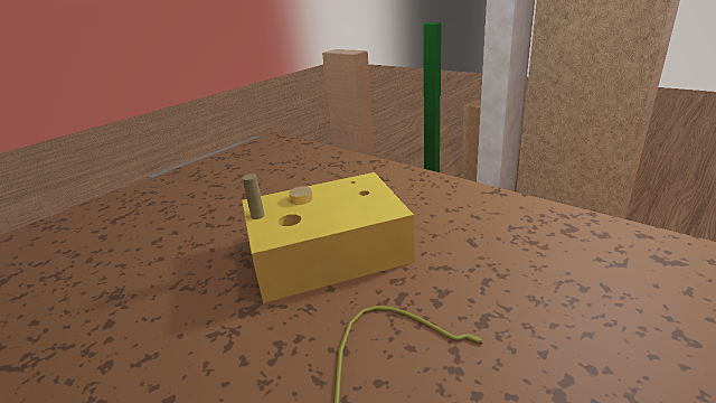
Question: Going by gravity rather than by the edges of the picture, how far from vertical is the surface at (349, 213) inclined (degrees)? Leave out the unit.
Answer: 90

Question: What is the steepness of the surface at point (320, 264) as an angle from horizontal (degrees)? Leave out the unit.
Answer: 90

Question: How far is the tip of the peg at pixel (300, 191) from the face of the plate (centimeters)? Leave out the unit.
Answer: 0.9

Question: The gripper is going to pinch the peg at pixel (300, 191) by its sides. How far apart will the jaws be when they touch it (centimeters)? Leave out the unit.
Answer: 2.2

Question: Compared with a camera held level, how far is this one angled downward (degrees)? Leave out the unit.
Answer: 28

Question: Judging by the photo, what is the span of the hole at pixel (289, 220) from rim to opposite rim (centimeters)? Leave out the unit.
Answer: 2.1

